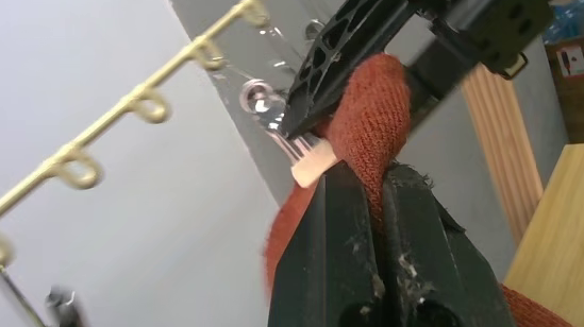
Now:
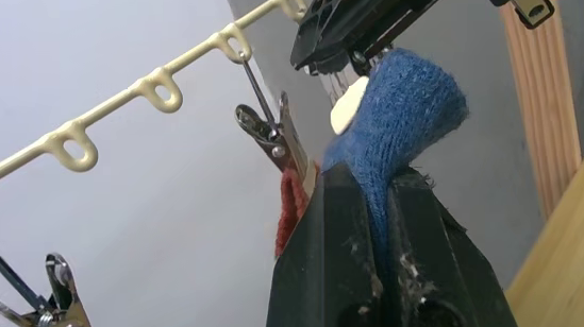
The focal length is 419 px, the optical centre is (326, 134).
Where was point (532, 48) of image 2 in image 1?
[482, 87]
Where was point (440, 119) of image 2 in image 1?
moved
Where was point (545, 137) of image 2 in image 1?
[508, 168]
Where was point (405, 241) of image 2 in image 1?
on the gripper
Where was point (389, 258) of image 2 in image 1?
on the gripper
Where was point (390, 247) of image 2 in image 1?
on the gripper
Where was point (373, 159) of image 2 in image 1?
moved
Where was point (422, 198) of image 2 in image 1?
on the gripper
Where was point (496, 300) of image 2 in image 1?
on the gripper
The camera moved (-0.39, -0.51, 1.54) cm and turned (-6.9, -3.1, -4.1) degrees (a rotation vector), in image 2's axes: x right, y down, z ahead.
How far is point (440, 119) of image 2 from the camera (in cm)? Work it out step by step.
In image 1: it moved, so can't triangulate
Depth ≈ 8.8 cm
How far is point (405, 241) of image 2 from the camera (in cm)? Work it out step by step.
In image 1: it moves with the camera, so can't triangulate
Depth ≈ 6.5 cm
